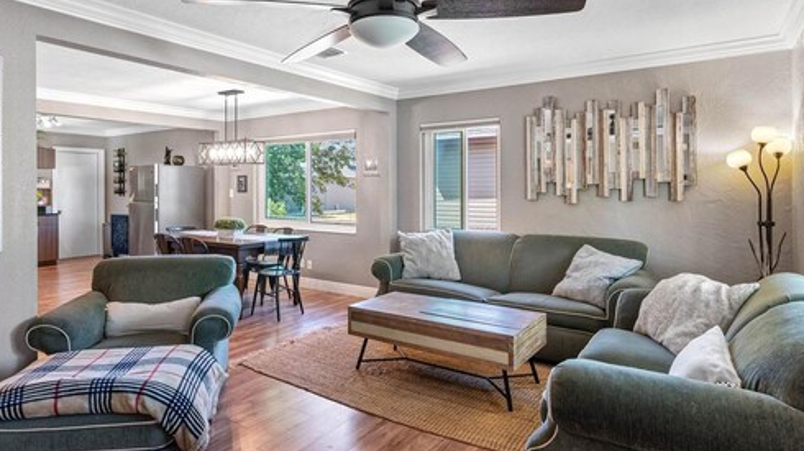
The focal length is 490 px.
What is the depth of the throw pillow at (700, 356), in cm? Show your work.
Edge pixels: (668, 372), (737, 372)
Real size ≈ 25.8 cm
Size in pixels = 737 - 668 = 69 px
Depth = focal length × real size / size in pixels = 490 × 25.8 / 69 = 183.2 cm
